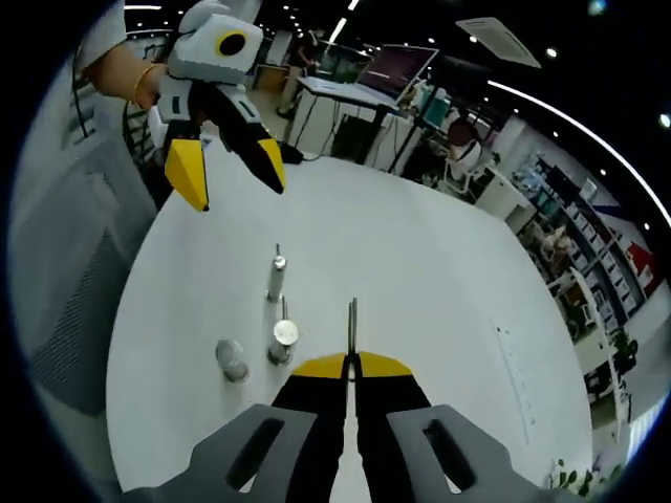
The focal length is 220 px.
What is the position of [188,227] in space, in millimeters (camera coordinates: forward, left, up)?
(247, 217, 39)

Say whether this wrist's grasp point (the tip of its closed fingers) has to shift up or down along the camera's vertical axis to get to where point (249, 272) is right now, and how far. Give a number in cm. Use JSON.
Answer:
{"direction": "up", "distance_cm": 4.2}

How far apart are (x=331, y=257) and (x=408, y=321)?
13.8cm

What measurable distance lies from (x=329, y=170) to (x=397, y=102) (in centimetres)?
29.9

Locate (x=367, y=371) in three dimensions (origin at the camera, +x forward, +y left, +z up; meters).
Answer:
(0.089, -0.009, -0.051)

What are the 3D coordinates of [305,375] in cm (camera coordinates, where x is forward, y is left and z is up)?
(8.3, 1.7, -5.0)

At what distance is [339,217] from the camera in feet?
1.25

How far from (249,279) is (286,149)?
32.3cm

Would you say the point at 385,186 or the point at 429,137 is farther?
the point at 429,137

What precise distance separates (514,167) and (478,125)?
1575mm

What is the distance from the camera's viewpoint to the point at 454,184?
205.2 cm

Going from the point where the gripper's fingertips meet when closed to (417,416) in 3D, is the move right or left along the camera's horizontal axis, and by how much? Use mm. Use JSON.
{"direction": "right", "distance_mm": 17}

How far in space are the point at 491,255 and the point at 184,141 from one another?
0.69 meters

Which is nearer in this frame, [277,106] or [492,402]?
[492,402]

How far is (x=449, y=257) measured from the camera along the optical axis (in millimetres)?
434

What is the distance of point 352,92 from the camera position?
1.716 ft

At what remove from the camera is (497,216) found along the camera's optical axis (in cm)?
281.1

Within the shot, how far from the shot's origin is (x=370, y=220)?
410mm

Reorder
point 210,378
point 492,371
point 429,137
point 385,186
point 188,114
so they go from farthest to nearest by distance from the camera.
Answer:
point 429,137 → point 385,186 → point 492,371 → point 210,378 → point 188,114

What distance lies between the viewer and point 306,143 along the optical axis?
1.91m

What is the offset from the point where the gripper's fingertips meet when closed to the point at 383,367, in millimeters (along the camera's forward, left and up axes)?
(-35, -12, 12)

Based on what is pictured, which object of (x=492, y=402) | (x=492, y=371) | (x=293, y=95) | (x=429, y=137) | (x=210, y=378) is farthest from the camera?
(x=293, y=95)

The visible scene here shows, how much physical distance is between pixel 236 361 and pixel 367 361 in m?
0.09

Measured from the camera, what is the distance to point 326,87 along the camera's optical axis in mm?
487

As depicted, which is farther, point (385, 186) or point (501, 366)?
point (385, 186)

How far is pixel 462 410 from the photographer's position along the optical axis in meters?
0.21

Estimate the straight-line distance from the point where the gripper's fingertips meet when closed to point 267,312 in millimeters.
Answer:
132
